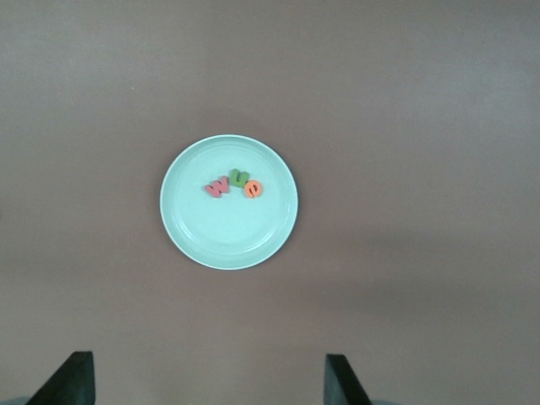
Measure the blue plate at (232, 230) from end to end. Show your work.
Actual size ≈ 19.9 cm
Edge pixels: (160, 202), (297, 202)
Size in the image = 297 - 160 = 137 px
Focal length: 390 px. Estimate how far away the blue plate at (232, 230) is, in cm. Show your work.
Depth = focal length * actual size / size in the image = 390 * 19.9 / 137 = 56.6 cm
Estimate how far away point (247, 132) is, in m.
0.566
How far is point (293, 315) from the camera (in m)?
0.633
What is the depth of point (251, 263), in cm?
59.4
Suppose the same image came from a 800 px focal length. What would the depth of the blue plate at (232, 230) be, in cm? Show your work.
Depth = focal length * actual size / size in the image = 800 * 19.9 / 137 = 116.2 cm
